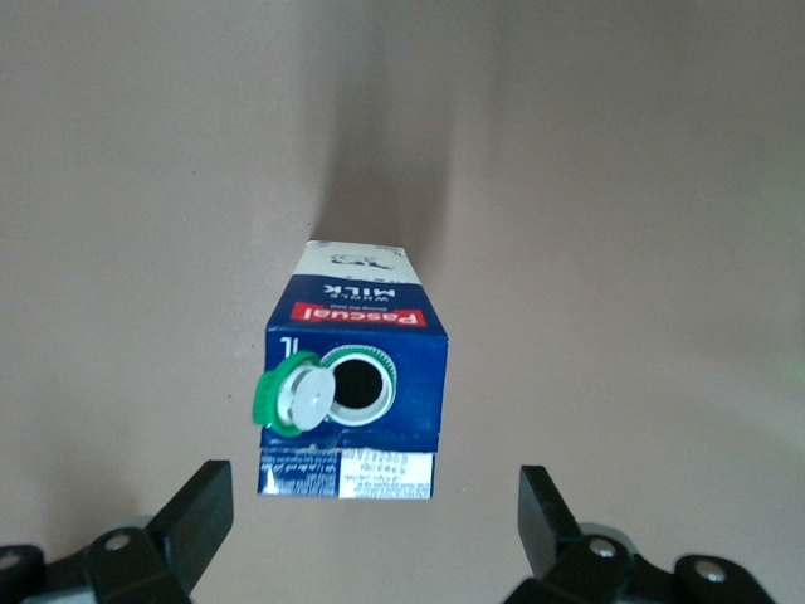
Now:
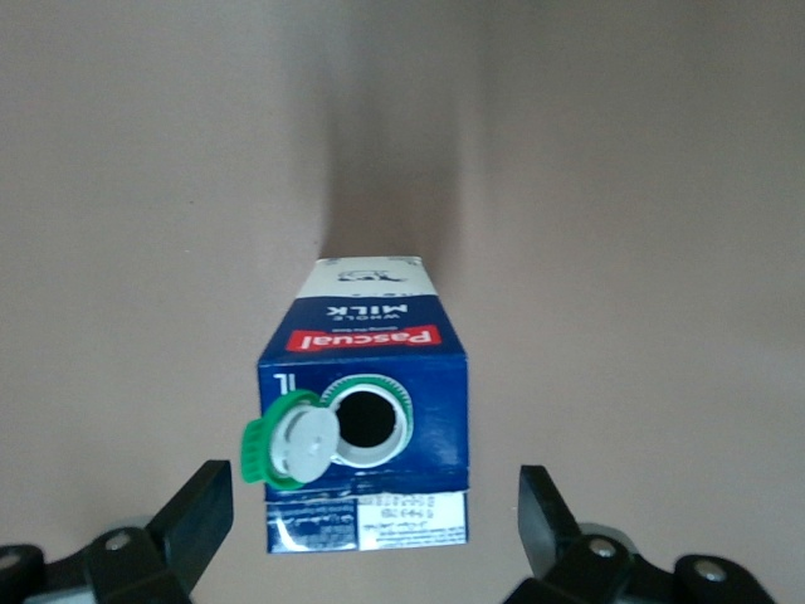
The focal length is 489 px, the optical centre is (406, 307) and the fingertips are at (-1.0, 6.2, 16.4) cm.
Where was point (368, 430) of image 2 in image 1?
[357, 394]
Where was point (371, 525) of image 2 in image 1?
[351, 476]
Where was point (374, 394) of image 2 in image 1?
[366, 363]
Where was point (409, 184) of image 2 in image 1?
[402, 179]
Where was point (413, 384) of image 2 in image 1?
[399, 358]
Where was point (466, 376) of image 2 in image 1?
[446, 356]
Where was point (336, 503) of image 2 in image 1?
[322, 455]
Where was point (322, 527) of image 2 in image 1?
[308, 475]
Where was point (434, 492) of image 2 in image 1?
[408, 452]
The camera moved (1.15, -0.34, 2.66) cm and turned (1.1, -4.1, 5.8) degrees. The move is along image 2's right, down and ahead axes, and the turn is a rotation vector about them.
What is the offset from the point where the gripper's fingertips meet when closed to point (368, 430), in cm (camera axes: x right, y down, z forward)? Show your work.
Match in image 1: (357, 394)
Lens distortion: small
Corrected for the turn = (357, 394) rotated by (-1.1, 4.1, -5.8) degrees = (401, 406)
Parallax in x = 401 - 368 = 33 px
Pixels from centre = 401 - 406 = -5 px
Depth = (focal length × move right - pixels from centre × move ahead) / parallax = (489 × 1.15 - (-5) × 2.66) / 33 = (562.35 - (-13.3)) / 33 = 575.65 / 33 = 17.4 cm
Right of the camera = (x - centre x) × depth / focal length = (368 - 406) × 17.4 / 489 = -1.4 cm
Down from the camera = (y - centre y) × depth / focal length = (430 - 307) × 17.4 / 489 = 4.4 cm
Offset = (right, down, depth) - fingertips = (-1.4, 4.4, 17.4) - (-1.0, 6.2, 16.4) = (-0.4, -1.8, 1.0) cm
If I closed now, would that point be between the fingertips? maybe
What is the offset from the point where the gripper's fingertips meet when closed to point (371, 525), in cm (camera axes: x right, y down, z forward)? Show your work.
Match in image 1: (351, 476)
Lens distortion: small
Corrected for the turn = (351, 476) rotated by (-1.1, 4.1, -5.8) degrees = (404, 489)
Parallax in y = 489 - 525 = -36 px
Pixels from centre = 489 - 307 = 182 px
Depth = (focal length × move down - pixels from centre × move ahead) / parallax = (489 × (-0.34) - 182 × 2.66) / (-36) = (-166.26 - 484.12) / (-36) = -650.38 / (-36) = 18.1 cm
Right of the camera = (x - centre x) × depth / focal length = (371 - 406) × 18.1 / 489 = -1.3 cm
Down from the camera = (y - centre y) × depth / focal length = (525 - 307) × 18.1 / 489 = 8.1 cm
Offset = (right, down, depth) - fingertips = (-1.3, 8.1, 18.1) - (-1.0, 6.2, 16.4) = (-0.3, 1.9, 1.7) cm
If I closed now, would that point be between the fingertips? no
